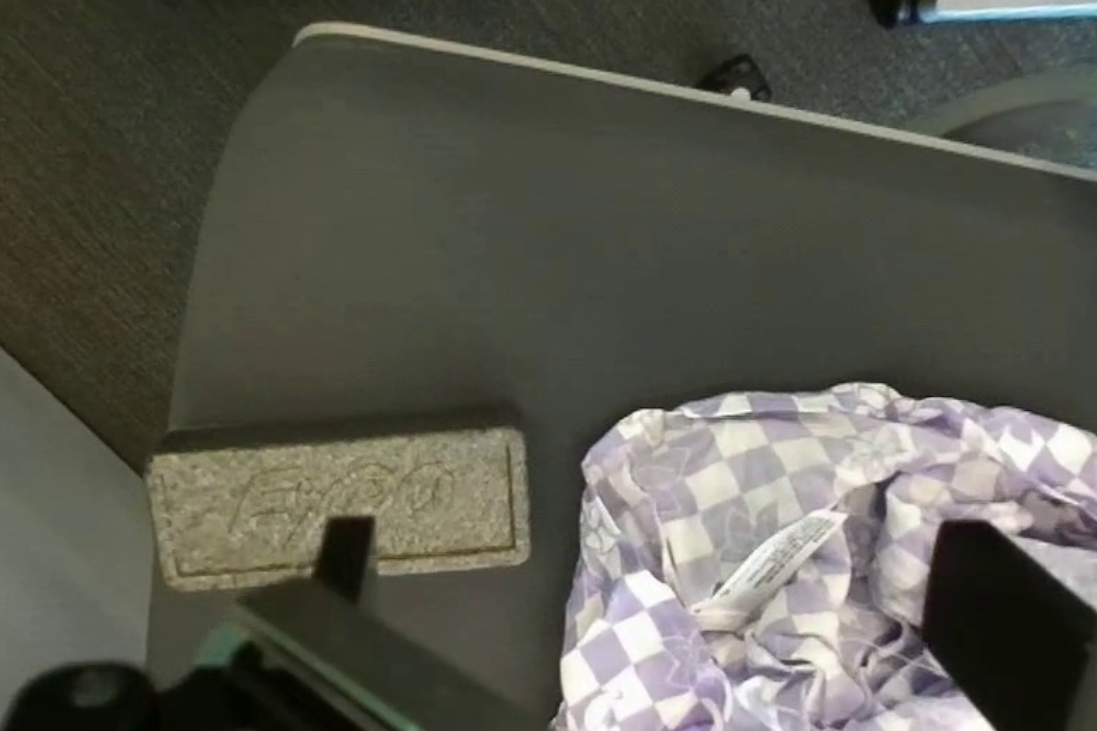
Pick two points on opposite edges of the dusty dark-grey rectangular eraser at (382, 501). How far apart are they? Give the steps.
Real size ≈ 12.6 cm
Opposite edges: (152, 512), (526, 495)
Size in pixels = √((526 - 152)² + (512 - 495)²) = 374 px
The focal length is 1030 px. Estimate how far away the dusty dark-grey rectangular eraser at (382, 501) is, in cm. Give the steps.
Depth = focal length · real size / size in pixels = 1030 · 12.6 / 374 = 34.7 cm
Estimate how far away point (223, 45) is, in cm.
109.9
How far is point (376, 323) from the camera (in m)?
0.37
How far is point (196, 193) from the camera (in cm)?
113.4
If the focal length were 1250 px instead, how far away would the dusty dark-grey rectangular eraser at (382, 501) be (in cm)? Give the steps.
Depth = focal length · real size / size in pixels = 1250 · 12.6 / 374 = 42.1 cm
